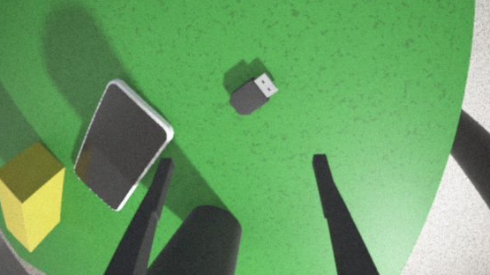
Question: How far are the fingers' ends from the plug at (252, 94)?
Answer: Approx. 0.06 meters.

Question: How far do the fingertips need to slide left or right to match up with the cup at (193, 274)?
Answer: Left by 0.04 meters.

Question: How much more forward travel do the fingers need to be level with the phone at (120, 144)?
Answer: Approx. 0.07 meters.

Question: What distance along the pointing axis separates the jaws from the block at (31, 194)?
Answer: Approx. 0.04 meters.

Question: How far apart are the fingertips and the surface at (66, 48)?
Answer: Approx. 0.20 meters.

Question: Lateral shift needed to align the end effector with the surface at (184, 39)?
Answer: Left by 0.04 meters.

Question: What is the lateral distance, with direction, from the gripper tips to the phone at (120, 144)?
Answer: Left by 0.11 meters.

